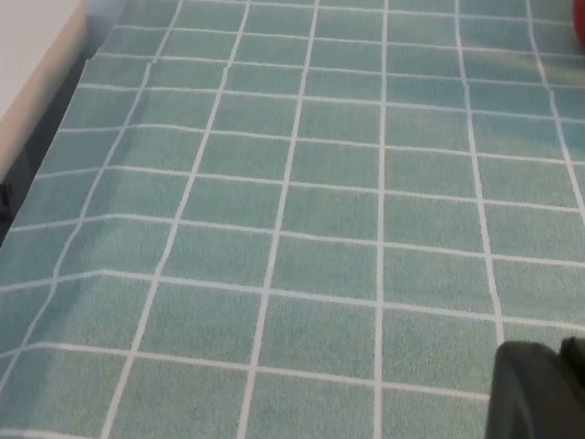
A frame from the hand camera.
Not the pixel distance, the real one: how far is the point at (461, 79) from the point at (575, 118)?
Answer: 6.8 centimetres
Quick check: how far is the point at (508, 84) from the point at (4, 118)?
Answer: 28.5 centimetres
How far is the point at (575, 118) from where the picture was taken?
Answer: 42.8 centimetres
